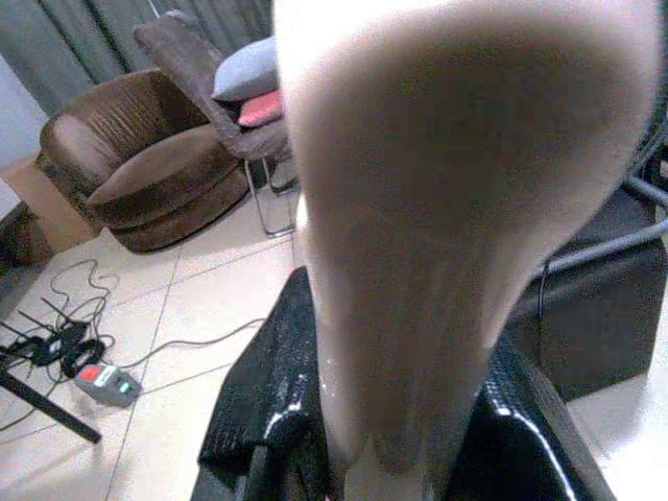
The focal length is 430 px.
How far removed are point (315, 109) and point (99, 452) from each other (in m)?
1.35

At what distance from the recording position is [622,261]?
2.179ft

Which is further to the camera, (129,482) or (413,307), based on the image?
(129,482)

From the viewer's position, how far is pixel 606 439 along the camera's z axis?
757mm

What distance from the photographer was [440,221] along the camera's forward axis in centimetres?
5.5

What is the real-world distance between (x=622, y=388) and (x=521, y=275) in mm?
956

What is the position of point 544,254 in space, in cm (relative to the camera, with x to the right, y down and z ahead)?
(3.1, 0.1, 6.3)

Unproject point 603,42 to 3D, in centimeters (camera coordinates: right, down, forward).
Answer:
(3.3, -2.6, 5.2)

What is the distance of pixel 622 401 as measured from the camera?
0.80m

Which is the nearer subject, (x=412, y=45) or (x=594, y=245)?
(x=412, y=45)

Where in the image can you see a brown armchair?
[146,183]

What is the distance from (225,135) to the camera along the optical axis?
4.661 ft

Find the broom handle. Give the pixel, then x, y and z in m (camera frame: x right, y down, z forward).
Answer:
(438,210), at (0.013, -0.005, 0.055)

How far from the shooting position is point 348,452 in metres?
0.06

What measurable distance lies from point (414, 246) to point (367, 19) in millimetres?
29

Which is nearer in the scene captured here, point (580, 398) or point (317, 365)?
point (317, 365)

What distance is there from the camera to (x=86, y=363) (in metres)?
1.41

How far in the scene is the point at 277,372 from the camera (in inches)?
2.39
